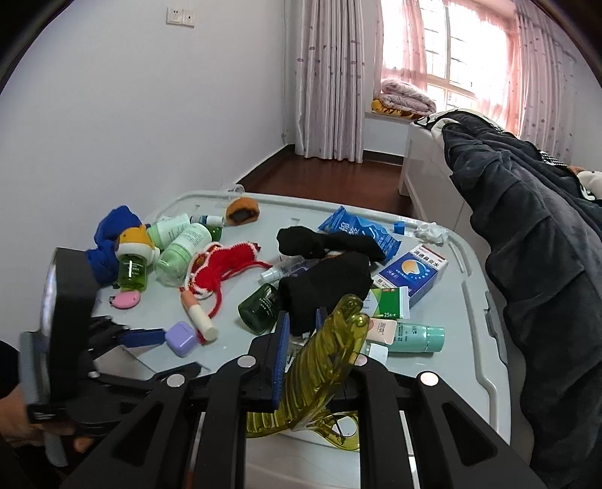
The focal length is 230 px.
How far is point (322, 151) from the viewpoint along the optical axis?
5.749ft

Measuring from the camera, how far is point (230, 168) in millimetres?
1118

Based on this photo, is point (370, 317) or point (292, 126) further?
point (292, 126)

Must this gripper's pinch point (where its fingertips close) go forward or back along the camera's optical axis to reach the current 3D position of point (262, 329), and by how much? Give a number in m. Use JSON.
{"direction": "forward", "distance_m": 0.096}

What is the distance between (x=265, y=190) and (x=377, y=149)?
109.5 centimetres

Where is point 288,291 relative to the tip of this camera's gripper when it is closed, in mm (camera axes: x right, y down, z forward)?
(-14, -9, 73)

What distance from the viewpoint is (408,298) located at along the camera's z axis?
0.219 meters

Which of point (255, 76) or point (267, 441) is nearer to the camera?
point (267, 441)

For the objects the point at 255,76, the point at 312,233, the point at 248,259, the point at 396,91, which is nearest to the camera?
the point at 312,233

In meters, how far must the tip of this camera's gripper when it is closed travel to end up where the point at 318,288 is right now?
0.071

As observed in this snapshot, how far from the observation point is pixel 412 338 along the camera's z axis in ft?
0.644

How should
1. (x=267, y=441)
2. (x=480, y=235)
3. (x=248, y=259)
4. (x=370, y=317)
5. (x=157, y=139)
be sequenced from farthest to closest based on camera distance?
(x=157, y=139) > (x=480, y=235) > (x=248, y=259) > (x=370, y=317) > (x=267, y=441)

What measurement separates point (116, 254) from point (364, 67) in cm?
193.9

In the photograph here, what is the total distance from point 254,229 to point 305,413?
0.336 m

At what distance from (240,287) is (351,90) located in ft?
5.813

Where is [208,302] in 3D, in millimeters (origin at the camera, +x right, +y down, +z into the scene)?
(-116, 51, 265)

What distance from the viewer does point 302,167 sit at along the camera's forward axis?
1.699 m

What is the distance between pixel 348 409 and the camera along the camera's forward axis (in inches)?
2.63

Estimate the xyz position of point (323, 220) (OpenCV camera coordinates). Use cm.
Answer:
(3.5, -7.0, 39.6)

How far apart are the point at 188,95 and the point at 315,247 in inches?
34.47

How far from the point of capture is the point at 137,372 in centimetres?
18.1

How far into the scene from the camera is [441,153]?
0.620m

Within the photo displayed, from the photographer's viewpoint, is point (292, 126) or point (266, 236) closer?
point (266, 236)

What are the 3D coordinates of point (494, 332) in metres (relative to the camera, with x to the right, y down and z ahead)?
(0.236, 0.088, 0.203)

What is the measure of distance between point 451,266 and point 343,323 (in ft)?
1.058

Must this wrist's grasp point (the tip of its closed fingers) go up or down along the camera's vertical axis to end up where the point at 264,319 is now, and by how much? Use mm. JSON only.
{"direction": "down", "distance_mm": 22}

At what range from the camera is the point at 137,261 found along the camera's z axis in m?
0.259
